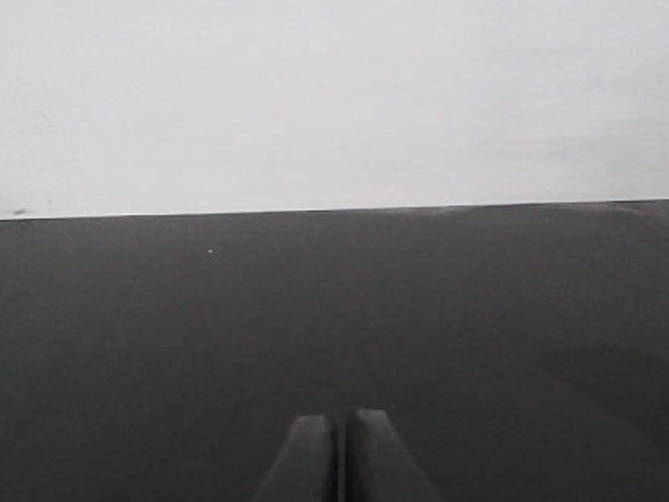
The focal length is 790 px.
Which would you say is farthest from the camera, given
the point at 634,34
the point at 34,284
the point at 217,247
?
the point at 634,34

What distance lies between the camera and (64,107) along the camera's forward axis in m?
0.844

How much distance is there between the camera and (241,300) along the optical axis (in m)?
0.655

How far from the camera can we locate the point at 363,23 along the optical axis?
0.823 meters

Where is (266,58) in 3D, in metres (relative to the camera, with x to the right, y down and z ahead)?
(-0.071, -0.202, 0.832)

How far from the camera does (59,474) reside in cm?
43.9

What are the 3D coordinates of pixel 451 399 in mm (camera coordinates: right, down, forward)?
(76, 96, 505)

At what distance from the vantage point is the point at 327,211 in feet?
2.889

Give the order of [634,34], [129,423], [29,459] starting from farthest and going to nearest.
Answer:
[634,34] → [129,423] → [29,459]

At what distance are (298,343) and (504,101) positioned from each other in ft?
1.382

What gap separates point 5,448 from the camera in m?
0.464

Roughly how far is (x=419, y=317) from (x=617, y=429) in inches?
7.45

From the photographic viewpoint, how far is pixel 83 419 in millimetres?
490

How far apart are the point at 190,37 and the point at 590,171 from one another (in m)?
0.463

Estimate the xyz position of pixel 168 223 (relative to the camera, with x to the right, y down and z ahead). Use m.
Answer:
(-0.179, -0.029, 0.850)

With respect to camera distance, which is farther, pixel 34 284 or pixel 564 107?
pixel 564 107

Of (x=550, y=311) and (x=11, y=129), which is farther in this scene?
(x=11, y=129)

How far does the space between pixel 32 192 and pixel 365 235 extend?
0.375 meters

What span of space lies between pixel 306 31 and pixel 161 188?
9.23 inches

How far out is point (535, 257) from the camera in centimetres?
73.6

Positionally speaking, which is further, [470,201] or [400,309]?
[470,201]

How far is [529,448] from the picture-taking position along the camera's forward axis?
0.451 meters

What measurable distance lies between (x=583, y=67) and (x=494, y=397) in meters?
0.483
